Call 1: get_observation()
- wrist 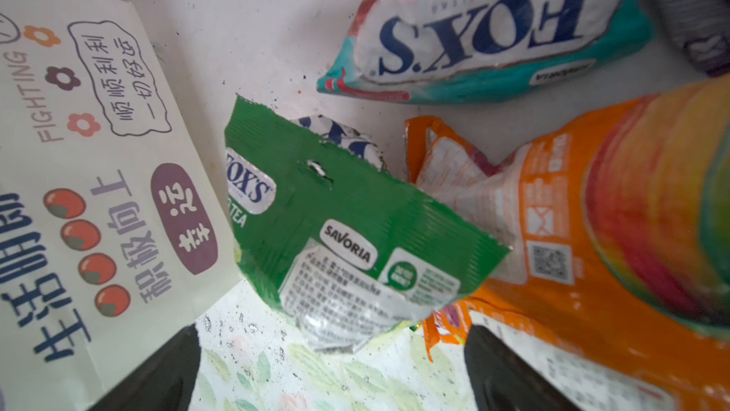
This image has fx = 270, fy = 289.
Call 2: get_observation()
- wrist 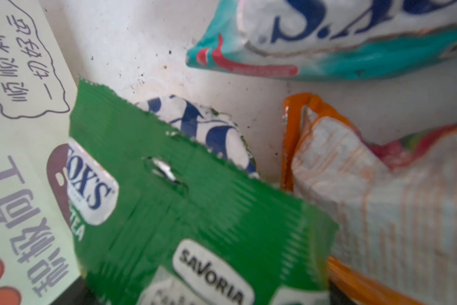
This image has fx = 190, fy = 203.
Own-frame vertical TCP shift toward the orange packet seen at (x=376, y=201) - up
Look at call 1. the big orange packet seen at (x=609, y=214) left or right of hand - right
